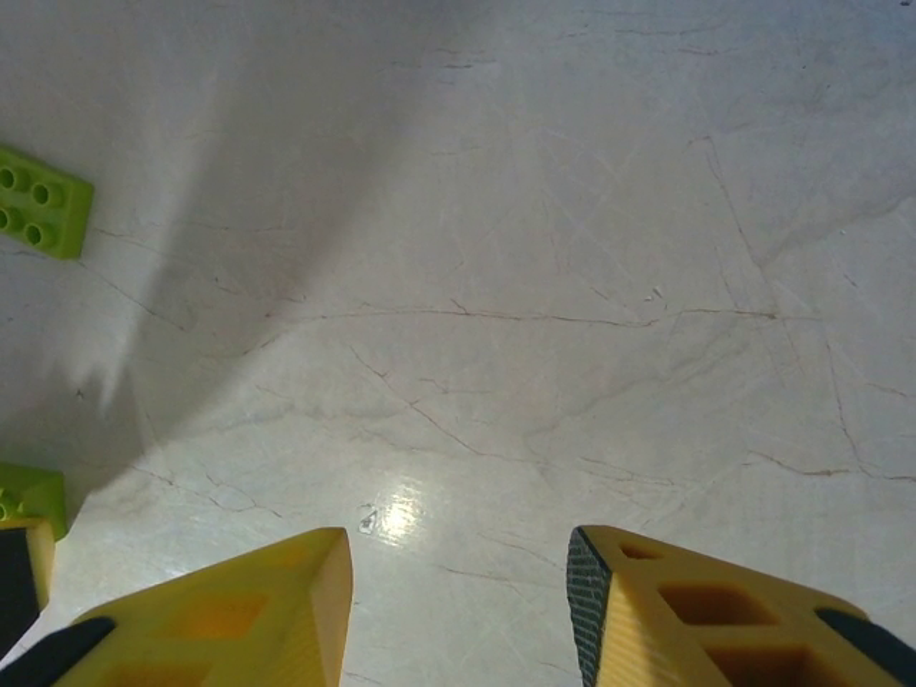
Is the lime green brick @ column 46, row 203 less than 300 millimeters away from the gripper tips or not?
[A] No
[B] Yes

[B]

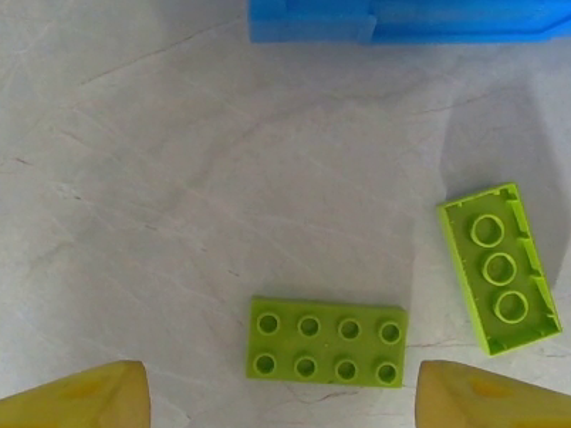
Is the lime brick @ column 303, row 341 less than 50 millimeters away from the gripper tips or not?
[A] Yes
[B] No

[B]

